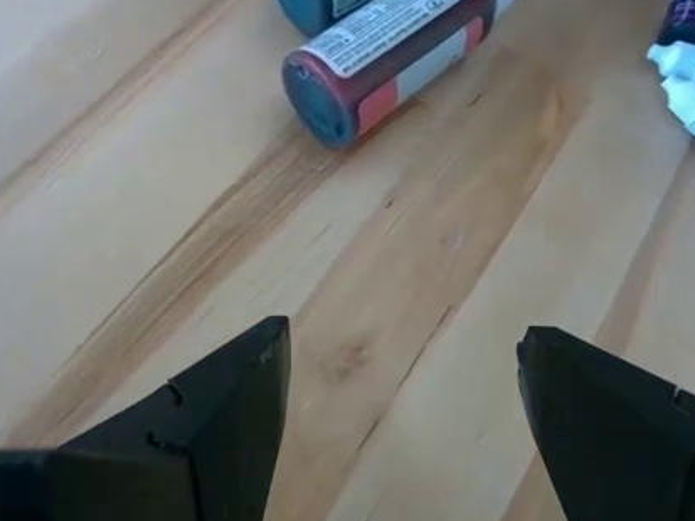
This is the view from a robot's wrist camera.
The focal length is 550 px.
If each half of the frame held a separate inventory, which half's inventory, right or left, would contain the white cap at column 687, row 63? Answer in JSON. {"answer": "right"}
Would a robot be mistaken if it reported that the white cap at column 687, row 63 appears left of the red-labelled bottle at column 381, row 54 in the camera image? Answer in JSON. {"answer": "yes"}
